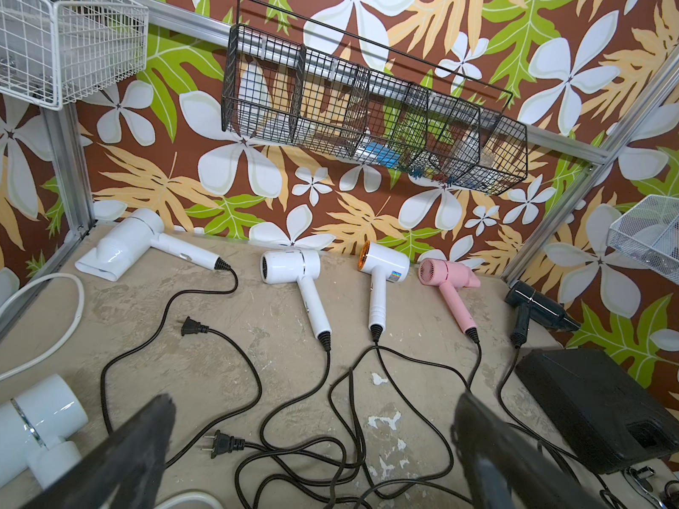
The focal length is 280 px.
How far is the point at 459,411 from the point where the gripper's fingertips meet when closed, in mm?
47

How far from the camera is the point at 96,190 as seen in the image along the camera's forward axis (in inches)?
22.66

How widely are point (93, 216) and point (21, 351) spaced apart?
34.4 cm

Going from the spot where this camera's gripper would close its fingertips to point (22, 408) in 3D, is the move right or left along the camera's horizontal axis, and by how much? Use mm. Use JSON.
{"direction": "left", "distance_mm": 313}

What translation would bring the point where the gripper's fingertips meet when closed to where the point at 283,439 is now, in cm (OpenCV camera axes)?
(-7.0, 18.9, 29.5)

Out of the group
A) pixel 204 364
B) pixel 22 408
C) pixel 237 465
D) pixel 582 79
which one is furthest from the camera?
pixel 582 79

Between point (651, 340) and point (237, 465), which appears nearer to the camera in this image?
point (237, 465)

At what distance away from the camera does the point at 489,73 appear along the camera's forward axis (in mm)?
610

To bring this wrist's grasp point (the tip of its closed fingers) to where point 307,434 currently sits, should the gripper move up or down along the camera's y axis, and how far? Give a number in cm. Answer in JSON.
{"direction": "down", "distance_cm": 19.0}

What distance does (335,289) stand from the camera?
659 mm

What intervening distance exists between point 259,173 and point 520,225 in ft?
2.511

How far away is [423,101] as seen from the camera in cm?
58.4

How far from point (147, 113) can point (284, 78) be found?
0.888 feet

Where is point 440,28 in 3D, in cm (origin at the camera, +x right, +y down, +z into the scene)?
(18.6, -39.4, 54.2)

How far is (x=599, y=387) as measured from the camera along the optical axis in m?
0.590

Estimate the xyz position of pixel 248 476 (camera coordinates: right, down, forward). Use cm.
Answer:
(-11.3, 25.5, 34.6)

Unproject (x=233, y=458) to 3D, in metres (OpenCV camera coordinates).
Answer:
(-0.135, 0.242, 0.354)

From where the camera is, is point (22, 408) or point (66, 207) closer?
point (22, 408)

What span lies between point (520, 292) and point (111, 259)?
3.098ft

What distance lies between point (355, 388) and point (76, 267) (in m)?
0.532

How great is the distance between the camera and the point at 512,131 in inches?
26.15

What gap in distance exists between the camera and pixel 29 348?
361 millimetres

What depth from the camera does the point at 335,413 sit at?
1.447 ft

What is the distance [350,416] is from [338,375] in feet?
0.210

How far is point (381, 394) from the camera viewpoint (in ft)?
1.617

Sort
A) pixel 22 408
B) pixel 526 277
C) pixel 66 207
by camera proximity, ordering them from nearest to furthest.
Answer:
pixel 22 408 → pixel 66 207 → pixel 526 277
